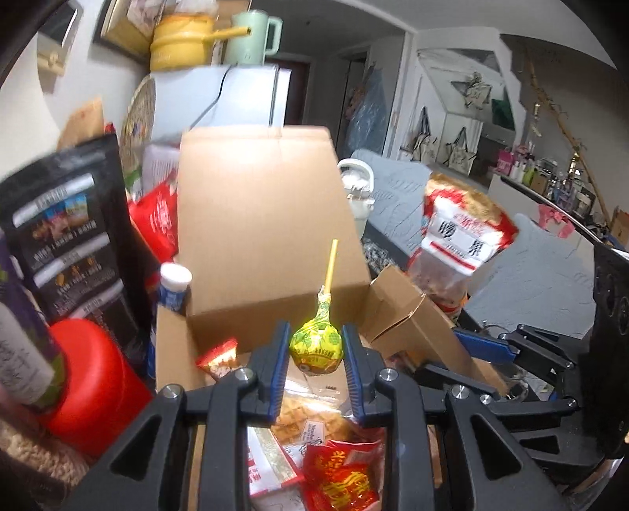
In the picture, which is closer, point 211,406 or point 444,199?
point 211,406

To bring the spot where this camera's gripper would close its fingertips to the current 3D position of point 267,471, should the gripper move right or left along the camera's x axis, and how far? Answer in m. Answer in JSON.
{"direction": "left", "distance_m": 0.032}

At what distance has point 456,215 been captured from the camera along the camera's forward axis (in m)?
0.32

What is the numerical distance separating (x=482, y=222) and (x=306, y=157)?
0.946 ft

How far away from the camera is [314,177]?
1.051 feet

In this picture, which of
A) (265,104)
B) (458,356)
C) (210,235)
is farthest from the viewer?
(265,104)

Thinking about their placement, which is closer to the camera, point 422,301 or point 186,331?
point 422,301

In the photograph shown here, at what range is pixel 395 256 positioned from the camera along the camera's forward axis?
0.57 meters

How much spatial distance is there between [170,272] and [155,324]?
6.3 cm

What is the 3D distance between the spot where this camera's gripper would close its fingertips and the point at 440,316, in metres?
0.09

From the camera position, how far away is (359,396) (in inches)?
2.87

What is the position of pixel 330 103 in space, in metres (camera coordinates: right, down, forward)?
(0.217, -2.161, 2.678)

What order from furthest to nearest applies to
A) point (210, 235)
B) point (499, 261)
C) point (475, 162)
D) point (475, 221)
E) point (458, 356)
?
point (475, 162) > point (499, 261) > point (475, 221) > point (210, 235) > point (458, 356)

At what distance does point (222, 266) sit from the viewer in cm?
24.9

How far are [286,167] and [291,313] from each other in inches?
7.62

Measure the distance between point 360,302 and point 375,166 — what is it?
23.84 inches

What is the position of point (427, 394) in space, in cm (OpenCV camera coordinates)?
(4.1, 4.6, 7.1)

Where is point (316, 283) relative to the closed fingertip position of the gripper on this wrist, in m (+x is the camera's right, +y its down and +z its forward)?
(0.004, -0.013, 0.156)

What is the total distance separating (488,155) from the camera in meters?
1.89

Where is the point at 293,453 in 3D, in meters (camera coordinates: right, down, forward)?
(-0.017, 0.157, 0.157)

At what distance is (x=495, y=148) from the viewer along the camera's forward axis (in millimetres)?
1774

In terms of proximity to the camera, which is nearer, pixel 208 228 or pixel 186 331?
pixel 186 331

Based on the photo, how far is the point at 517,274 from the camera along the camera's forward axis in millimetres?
531

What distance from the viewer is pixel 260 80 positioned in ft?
2.12

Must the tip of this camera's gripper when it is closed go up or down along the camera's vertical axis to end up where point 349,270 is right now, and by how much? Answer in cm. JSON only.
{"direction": "up", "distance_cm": 2.9}

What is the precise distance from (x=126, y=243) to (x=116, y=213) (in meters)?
0.03

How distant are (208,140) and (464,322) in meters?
0.54
